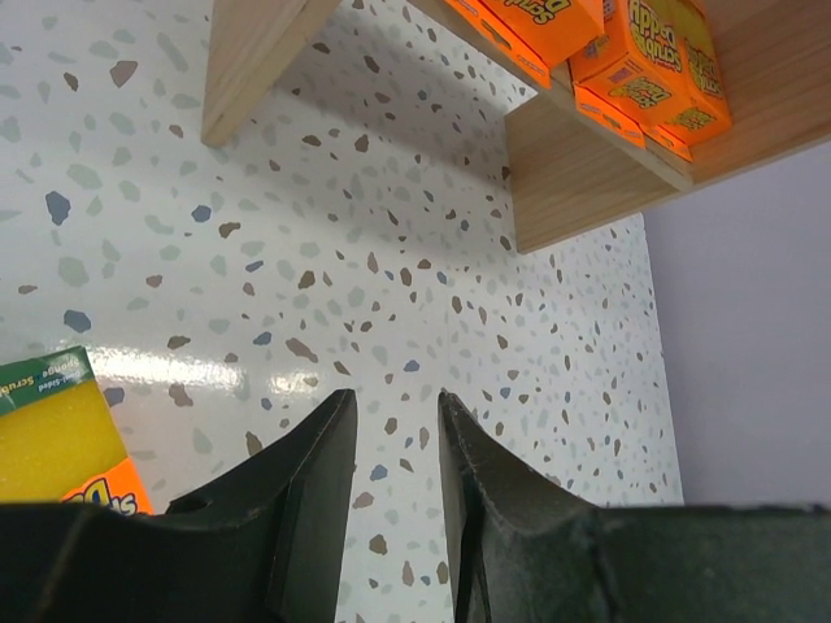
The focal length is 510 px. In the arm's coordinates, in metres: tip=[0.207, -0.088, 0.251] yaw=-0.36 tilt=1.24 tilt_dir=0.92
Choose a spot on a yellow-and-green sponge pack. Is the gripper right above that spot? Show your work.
Yellow-and-green sponge pack: at (51, 435)
Spot straight below the gripper: (164, 437)
Offset right in the image ≈ -0.066 m
Offset up in the image ≈ -0.006 m
Image right, in the arm's axes = (cos(yaw), sin(yaw)) = (cos(-0.36), sin(-0.36)) = (0.936, -0.352)
Image up, in the arm's axes = (-sin(yaw), cos(yaw)) = (0.352, 0.936)
Move = offset right · image right + offset up · image up = -0.066 · (0.936, -0.352) + (-0.006) · (0.352, 0.936) = (-0.064, 0.018) m
Goal = tip + move = (0.207, -0.088) + (-0.064, 0.018) = (0.143, -0.070) m
Length of the move = √((-0.064)² + 0.018²) = 0.066 m
Lined up (within 0.02 m)? 0.066 ≥ 0.02, so no
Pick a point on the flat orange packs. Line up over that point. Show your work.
Flat orange packs: at (649, 59)
Spot straight below the gripper: (164, 437)
Offset right in the image ≈ 0.207 m
Offset up in the image ≈ 0.249 m
Image right, in the arm's axes = (cos(yaw), sin(yaw)) = (cos(-0.36), sin(-0.36)) = (0.936, -0.352)
Image up, in the arm's axes = (-sin(yaw), cos(yaw)) = (0.352, 0.936)
Move = offset right · image right + offset up · image up = 0.207 · (0.936, -0.352) + 0.249 · (0.352, 0.936) = (0.281, 0.160) m
Goal = tip + move = (0.207, -0.088) + (0.281, 0.160) = (0.488, 0.072) m
Length of the move = √(0.281² + 0.160²) = 0.323 m
Already lined up (within 0.02 m)? 0.323 ≥ 0.02, so no
